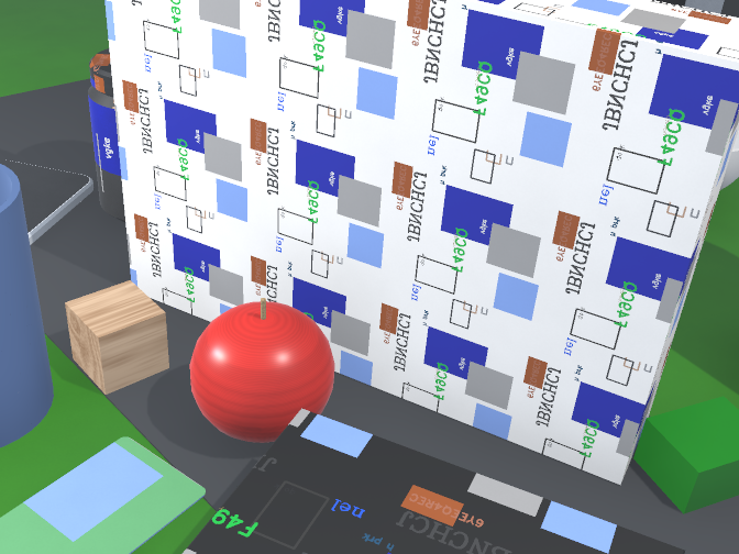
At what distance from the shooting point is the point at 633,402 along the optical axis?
0.388 m

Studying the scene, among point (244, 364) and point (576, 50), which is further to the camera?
point (244, 364)

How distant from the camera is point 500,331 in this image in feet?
1.328

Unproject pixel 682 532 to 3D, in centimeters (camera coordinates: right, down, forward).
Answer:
(13.8, 11.3, 39.2)

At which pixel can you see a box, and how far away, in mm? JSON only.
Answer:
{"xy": [440, 189], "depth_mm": 385}

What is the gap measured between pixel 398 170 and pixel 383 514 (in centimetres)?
14.6

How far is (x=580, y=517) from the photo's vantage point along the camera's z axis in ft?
1.118

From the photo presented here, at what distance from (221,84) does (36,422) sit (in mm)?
179

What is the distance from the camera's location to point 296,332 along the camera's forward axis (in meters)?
0.399

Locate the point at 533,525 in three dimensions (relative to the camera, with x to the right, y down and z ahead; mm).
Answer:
(62, 93, 336)

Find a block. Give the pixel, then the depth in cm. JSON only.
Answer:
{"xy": [704, 453], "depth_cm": 39.7}

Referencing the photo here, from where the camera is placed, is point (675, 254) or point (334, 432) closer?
point (675, 254)

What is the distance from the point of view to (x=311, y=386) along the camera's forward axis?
0.396 metres

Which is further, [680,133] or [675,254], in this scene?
[675,254]

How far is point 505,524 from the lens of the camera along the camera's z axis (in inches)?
13.21

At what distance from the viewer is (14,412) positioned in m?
0.408

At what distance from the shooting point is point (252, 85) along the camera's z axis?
408 mm

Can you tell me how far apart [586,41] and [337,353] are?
0.683 feet

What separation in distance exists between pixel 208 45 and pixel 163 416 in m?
0.175

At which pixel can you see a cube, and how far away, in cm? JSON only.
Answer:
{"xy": [118, 335], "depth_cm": 43.1}
